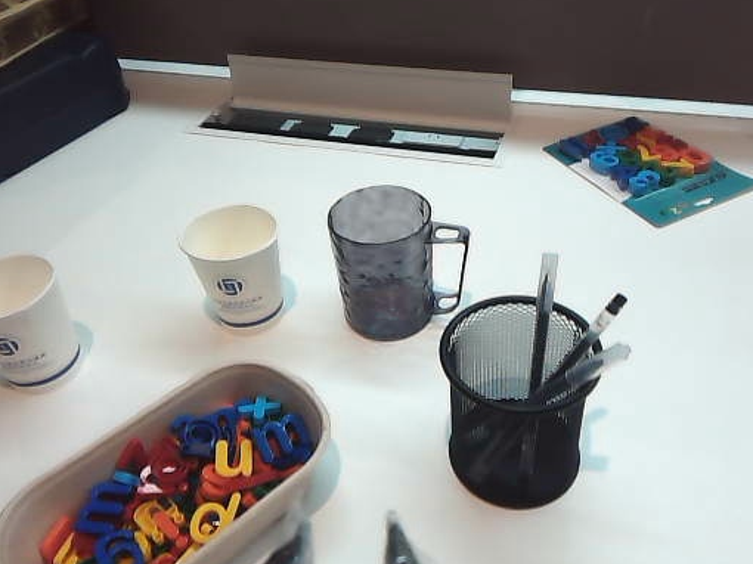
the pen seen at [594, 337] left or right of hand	Right
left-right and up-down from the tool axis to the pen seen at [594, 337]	108 mm right, 144 mm down
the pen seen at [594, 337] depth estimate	372 mm
